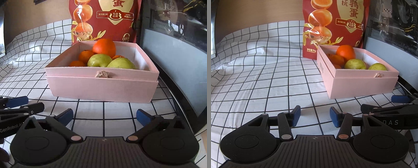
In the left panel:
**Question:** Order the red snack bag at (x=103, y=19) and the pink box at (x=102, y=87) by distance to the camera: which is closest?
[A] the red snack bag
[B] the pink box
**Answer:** [B]

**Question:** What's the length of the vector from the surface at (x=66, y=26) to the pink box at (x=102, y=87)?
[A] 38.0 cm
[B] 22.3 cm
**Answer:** [A]

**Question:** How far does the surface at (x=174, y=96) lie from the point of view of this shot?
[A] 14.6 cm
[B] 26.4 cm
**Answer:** [A]

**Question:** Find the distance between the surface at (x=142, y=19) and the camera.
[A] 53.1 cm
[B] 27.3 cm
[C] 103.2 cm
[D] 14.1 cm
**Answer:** [B]

